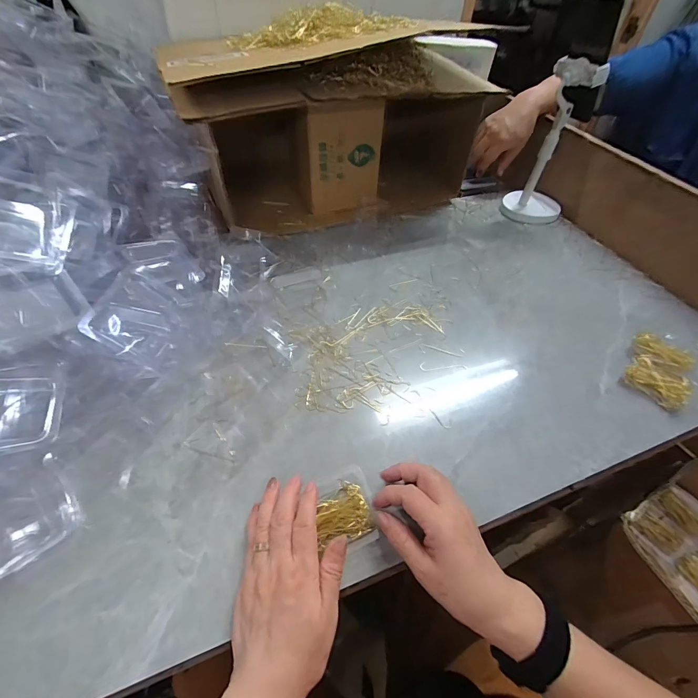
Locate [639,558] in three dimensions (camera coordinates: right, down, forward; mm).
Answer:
(348, 251, 427)

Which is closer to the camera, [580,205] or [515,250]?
[515,250]

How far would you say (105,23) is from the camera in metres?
0.71

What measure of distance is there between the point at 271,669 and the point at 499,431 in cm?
32.4

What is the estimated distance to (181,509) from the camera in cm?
35.9

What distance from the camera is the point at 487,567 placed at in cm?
29.4

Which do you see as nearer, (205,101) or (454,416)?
(454,416)

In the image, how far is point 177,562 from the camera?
1.073ft

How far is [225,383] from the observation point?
448mm

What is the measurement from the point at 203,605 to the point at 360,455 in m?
0.20

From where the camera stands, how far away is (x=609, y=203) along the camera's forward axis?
2.521ft

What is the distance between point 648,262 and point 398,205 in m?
0.54

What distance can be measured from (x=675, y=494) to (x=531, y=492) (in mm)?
477

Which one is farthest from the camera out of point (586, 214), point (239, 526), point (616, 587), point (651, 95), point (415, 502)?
point (651, 95)

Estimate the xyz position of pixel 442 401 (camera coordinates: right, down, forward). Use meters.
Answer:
(0.118, 0.066, 0.451)

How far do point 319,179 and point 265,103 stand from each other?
187 mm

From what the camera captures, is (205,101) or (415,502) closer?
(415,502)

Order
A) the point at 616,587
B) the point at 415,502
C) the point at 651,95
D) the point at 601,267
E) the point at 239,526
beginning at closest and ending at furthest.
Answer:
the point at 415,502
the point at 239,526
the point at 616,587
the point at 601,267
the point at 651,95

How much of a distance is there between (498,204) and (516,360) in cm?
48.3

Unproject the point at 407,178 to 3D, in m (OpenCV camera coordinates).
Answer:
(0.136, -0.394, 0.828)

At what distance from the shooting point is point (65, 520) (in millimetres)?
341

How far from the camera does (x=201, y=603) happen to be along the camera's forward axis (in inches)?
12.12

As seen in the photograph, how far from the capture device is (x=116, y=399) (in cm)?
42.2
